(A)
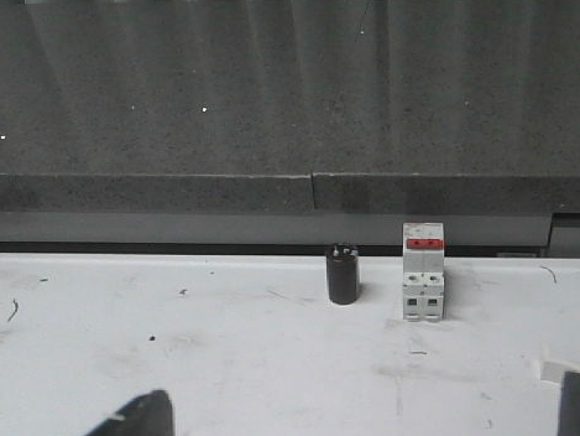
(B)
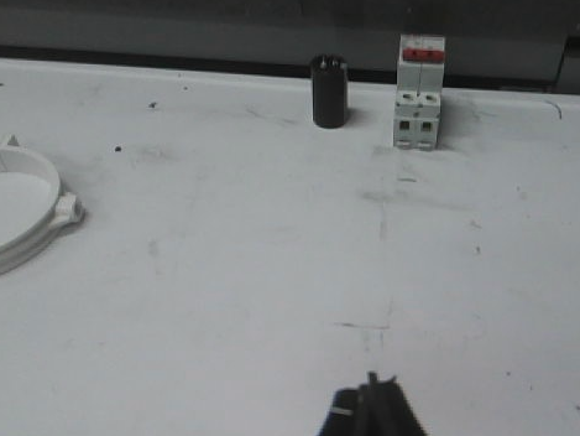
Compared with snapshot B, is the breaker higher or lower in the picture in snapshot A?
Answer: lower
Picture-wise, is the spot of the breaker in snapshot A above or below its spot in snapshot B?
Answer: below
